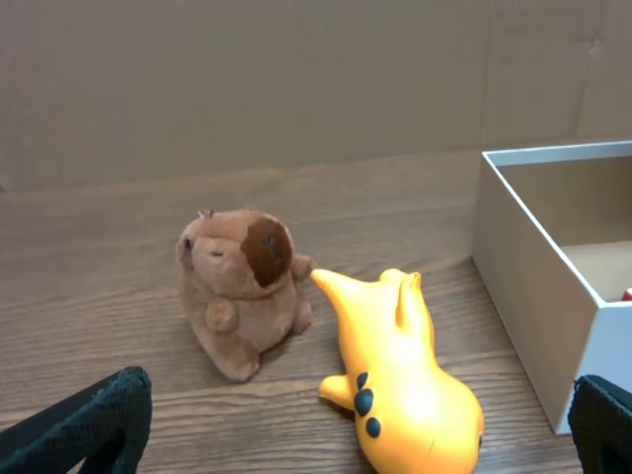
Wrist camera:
Prompt: If the yellow toy near (414, 406) is dragged toward the brown plush toy near (241, 269), which side of the yellow toy near (414, 406) leads, right or left?
Options: left | right
Response: left

Prompt: To get rid of the yellow toy near (414, 406) with a single half-width crop, which side should I cut away, left or right?
Options: left | right
Response: right

